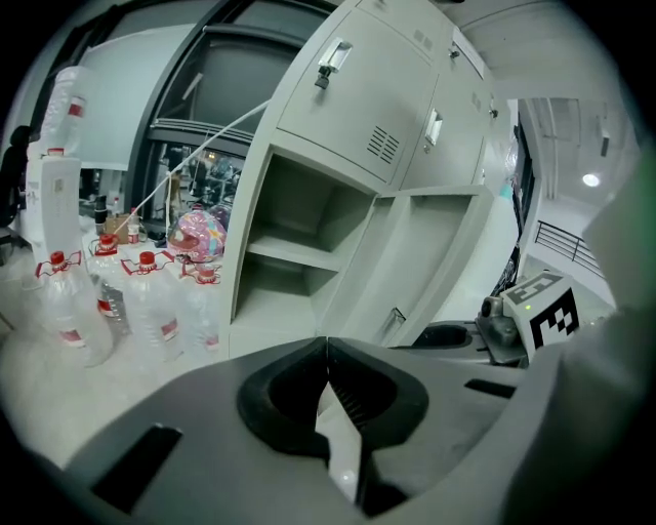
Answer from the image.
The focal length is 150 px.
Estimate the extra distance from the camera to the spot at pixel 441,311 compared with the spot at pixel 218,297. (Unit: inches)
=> About 5.2 inches
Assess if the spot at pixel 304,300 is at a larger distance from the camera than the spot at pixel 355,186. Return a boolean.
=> True
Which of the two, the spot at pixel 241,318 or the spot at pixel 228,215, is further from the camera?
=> The spot at pixel 228,215
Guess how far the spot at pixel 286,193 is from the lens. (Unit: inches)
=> About 25.1 inches
